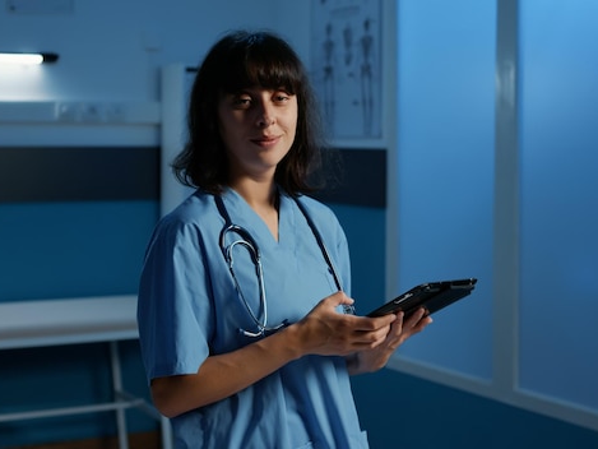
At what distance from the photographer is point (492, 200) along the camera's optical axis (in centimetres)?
303

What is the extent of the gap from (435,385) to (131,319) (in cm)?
98

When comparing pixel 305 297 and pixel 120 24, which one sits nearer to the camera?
pixel 305 297

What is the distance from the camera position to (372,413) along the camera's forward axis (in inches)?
143

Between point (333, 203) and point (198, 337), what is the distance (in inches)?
91.6

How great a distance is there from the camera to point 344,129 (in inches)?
145

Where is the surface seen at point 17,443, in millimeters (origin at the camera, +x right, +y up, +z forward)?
(-1007, -781, 3822)

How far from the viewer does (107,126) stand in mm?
3917

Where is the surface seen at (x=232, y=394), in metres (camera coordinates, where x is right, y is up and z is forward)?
(-0.09, -0.24, 1.50)

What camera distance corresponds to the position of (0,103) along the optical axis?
12.1 feet

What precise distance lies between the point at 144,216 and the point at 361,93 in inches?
38.5

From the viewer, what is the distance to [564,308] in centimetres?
276

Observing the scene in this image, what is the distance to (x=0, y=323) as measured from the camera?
3292mm

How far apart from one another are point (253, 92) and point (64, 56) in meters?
2.47

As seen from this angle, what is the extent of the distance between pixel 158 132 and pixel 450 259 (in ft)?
4.33

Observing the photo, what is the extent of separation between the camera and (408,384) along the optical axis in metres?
3.43

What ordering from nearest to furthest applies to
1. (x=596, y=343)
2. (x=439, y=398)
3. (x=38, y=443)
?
(x=596, y=343) < (x=439, y=398) < (x=38, y=443)

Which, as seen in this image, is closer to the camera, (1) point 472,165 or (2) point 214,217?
(2) point 214,217

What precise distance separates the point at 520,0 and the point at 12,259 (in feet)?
6.52

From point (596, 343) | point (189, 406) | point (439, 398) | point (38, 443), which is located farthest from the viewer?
point (38, 443)

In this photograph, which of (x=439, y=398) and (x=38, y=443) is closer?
(x=439, y=398)

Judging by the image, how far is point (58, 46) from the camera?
3813 millimetres

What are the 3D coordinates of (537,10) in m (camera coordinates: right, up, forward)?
(0.63, 0.56, 2.83)
